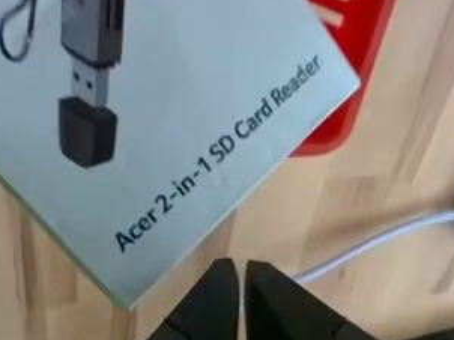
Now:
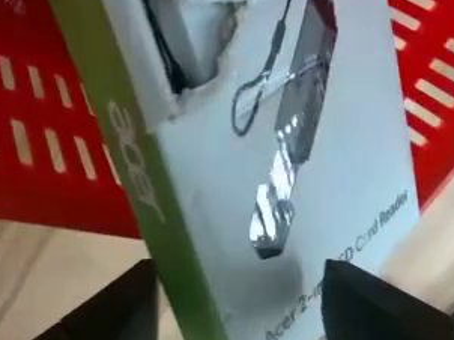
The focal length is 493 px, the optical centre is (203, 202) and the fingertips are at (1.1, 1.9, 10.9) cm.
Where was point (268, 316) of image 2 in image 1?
[118, 222]
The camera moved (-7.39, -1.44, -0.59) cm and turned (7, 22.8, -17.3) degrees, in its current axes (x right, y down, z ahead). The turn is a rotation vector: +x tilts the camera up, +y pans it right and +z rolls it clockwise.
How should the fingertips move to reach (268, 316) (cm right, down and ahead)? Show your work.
Same point in image 1: (118, 222)
Lens distortion: small
Without the rotation = (118, 222) rotated by (-7, -22.8, 17.3) degrees = (-124, 227)
Disparity in x = -124 − 268 = -392 px
Pixels from centre = -124 − 203 = -327 px
Depth = (focal length × move right − pixels from centre × move ahead) / disparity = (493 × (-7.39) − (-327) × (-0.59)) / (-392) = (-3643.27 − 192.93) / (-392) = -3836.2 / (-392) = 9.8 cm
Right of the camera = (x − centre x) × depth / focal length = (268 − 203) × 9.8 / 493 = 1.3 cm
Down from the camera = (y − centre y) × depth / focal length = (316 − 202) × 9.8 / 493 = 2.3 cm
From the fingertips = (right, down, depth) − fingertips = (1.3, 2.3, 9.8) − (1.1, 1.9, 10.9) = (0.2, 0.4, -1.1) cm
Would the fingertips close on that exact spot? yes
